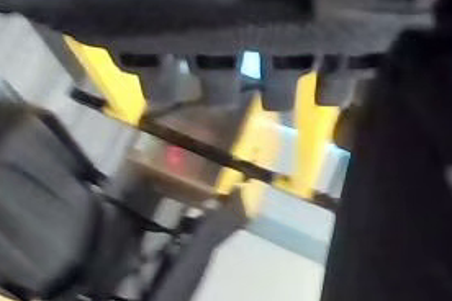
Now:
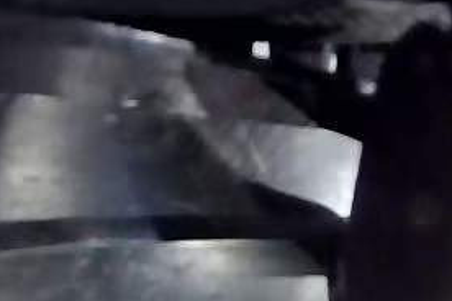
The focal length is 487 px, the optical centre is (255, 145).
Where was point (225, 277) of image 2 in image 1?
out of view
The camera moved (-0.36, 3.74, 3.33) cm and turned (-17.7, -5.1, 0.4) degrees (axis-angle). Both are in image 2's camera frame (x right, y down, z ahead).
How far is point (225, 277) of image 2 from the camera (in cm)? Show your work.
In image 1: out of view, so can't triangulate
Depth ≈ 11.2 cm
